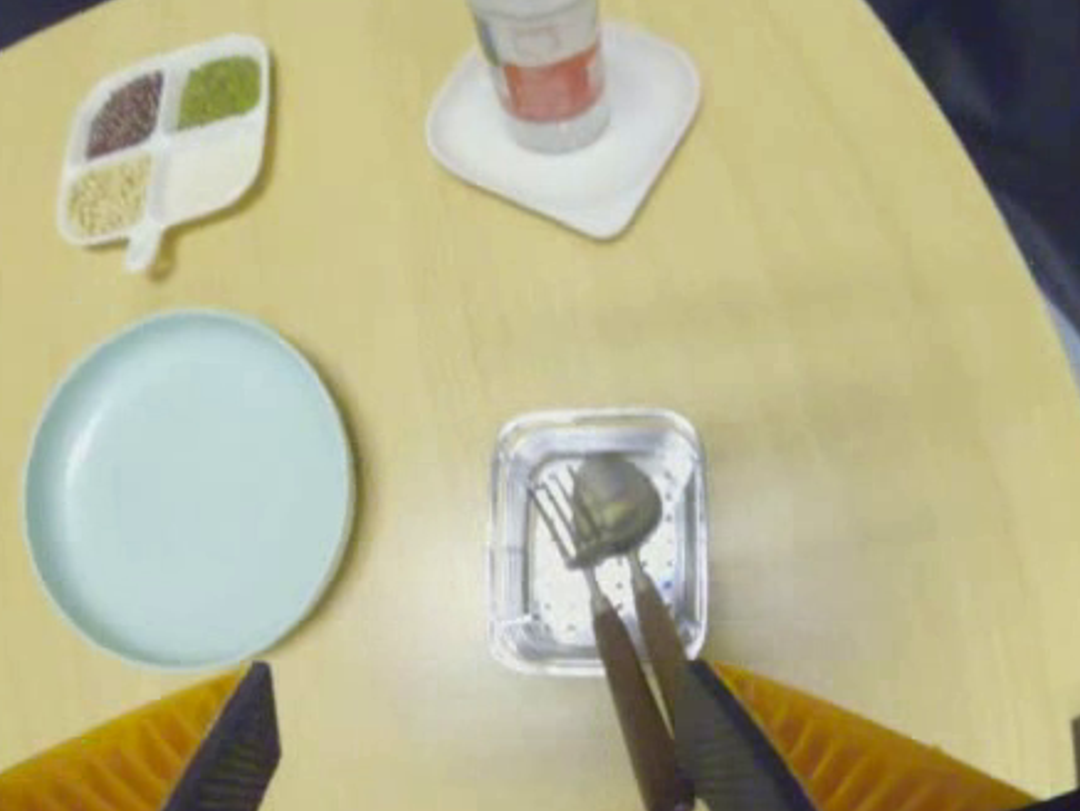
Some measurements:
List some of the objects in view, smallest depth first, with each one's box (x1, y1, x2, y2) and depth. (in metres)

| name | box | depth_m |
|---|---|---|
| light blue plate | [25, 309, 353, 670] | 0.384 |
| white divided dish | [425, 20, 699, 240] | 0.407 |
| white divided dish | [54, 35, 274, 272] | 0.463 |

